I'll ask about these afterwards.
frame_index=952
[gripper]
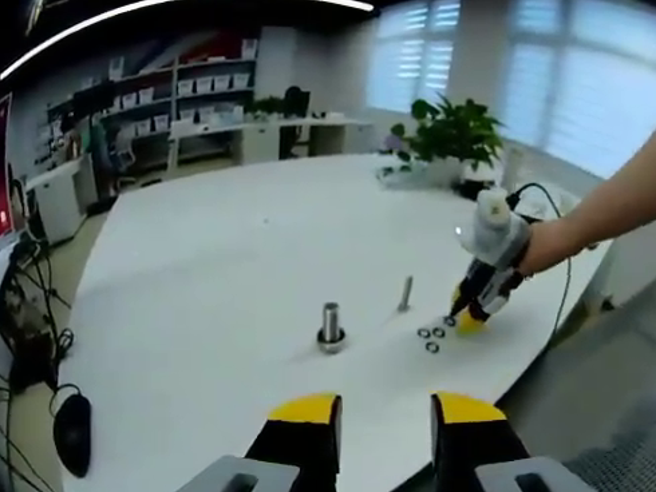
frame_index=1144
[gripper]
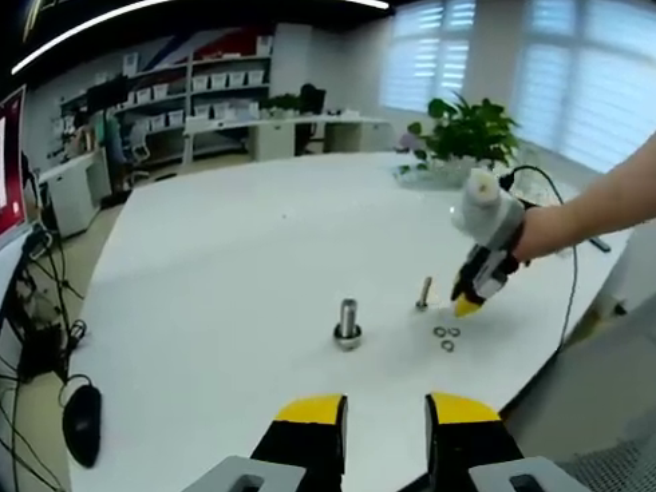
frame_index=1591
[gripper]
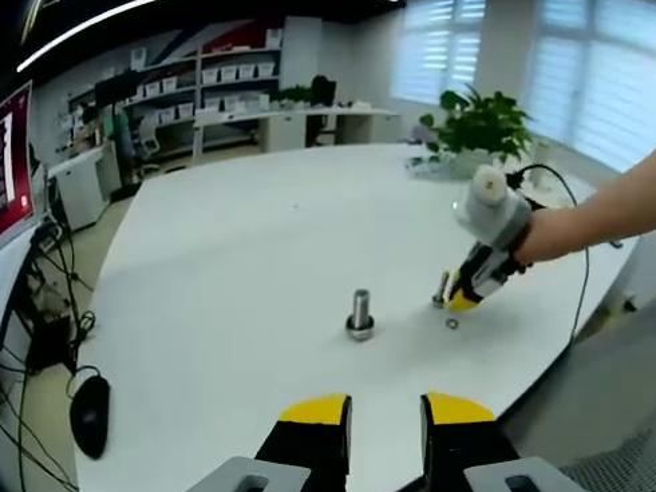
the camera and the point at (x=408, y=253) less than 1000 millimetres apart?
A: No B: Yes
B: Yes
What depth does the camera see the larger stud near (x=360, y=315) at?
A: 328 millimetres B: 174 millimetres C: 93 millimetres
A: 328 millimetres
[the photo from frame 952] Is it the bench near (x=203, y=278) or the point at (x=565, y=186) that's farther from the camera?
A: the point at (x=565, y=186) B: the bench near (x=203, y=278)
A: the point at (x=565, y=186)
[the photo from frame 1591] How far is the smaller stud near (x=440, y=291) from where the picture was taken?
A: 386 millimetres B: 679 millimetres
A: 386 millimetres
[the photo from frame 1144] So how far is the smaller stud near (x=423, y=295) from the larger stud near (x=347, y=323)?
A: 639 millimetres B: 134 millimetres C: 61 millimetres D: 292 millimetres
B: 134 millimetres
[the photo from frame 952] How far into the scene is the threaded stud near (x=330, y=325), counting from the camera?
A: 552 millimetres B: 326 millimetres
B: 326 millimetres
